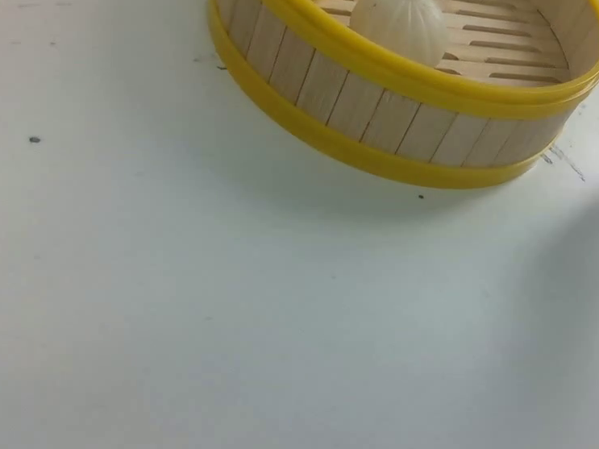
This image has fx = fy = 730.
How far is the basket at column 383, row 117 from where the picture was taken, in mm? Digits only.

345

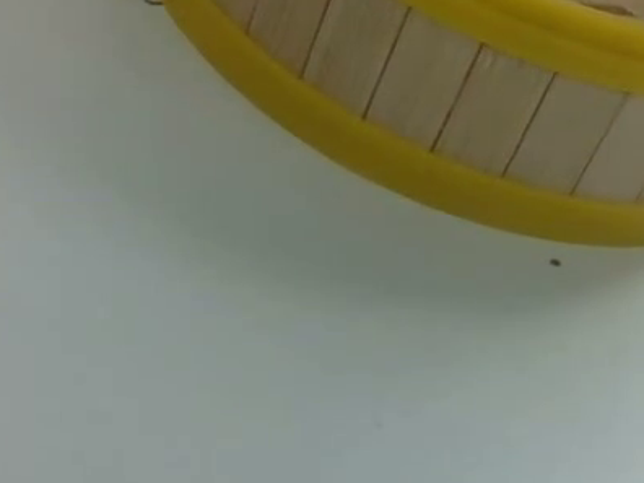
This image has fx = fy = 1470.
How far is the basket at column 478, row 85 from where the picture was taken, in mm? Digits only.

344

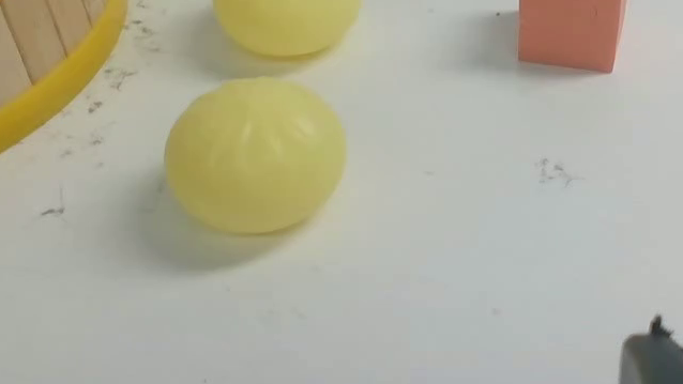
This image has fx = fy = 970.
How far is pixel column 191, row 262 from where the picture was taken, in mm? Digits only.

297

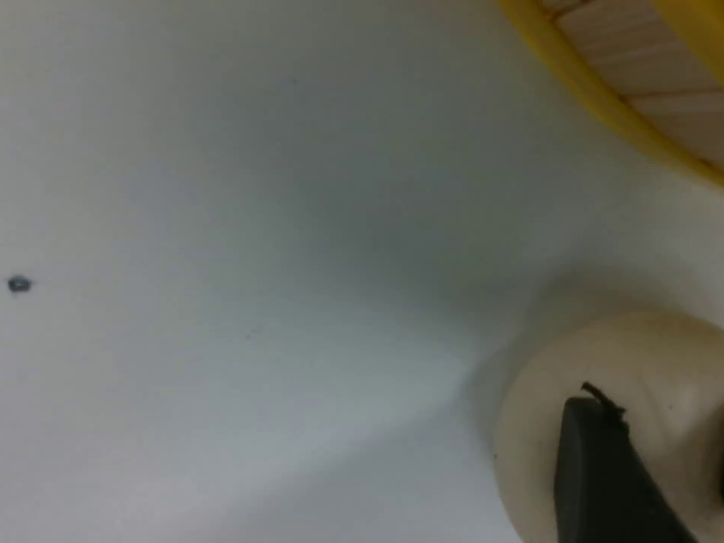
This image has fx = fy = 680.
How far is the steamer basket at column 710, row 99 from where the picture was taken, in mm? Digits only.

93

